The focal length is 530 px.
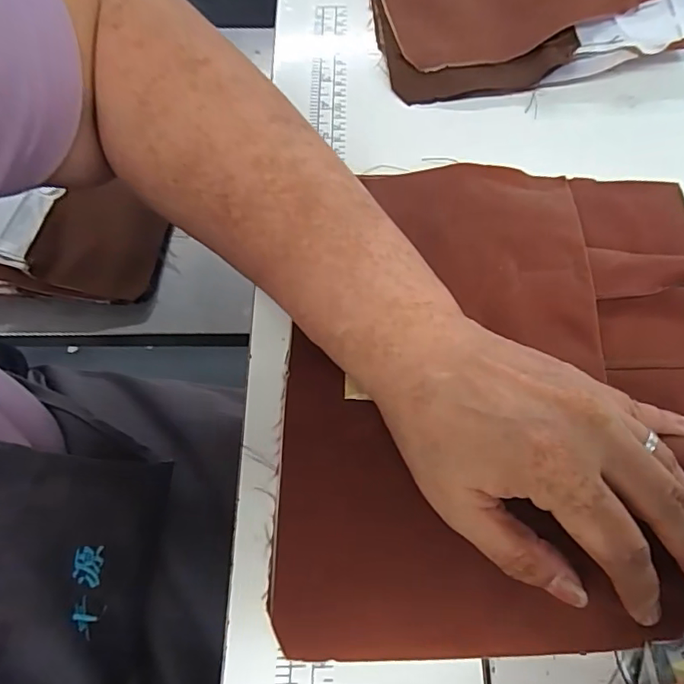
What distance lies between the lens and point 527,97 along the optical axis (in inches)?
13.78

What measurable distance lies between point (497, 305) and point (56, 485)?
214mm

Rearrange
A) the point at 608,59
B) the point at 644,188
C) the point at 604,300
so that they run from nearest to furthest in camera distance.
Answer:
the point at 604,300 < the point at 644,188 < the point at 608,59

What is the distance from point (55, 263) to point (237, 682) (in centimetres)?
53.6

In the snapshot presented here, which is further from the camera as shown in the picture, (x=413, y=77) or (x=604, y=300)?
(x=413, y=77)

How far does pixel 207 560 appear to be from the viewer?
0.337m

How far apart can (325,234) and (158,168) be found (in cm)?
8.5

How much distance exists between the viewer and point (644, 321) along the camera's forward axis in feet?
0.856

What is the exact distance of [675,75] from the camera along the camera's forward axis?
1.137 ft

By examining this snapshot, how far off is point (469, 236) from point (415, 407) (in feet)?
0.383

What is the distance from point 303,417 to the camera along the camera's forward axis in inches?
10.19

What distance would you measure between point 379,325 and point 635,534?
0.126 meters

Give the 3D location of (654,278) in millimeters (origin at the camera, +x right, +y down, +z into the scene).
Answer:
(165, -33, 266)

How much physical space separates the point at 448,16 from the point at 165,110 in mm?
232

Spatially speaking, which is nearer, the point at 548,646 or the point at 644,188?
the point at 548,646

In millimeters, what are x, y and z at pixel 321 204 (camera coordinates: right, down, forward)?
(-7, -58, 237)

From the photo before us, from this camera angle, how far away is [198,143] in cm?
24.4

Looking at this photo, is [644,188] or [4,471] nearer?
[4,471]

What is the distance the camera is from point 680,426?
0.230m

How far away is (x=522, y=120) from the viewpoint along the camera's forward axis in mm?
348

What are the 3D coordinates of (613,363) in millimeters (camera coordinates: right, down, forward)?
(137, 11, 253)

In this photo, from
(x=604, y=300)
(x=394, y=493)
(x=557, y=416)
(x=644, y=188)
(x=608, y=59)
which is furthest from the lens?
(x=608, y=59)

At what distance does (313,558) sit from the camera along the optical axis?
0.229 metres
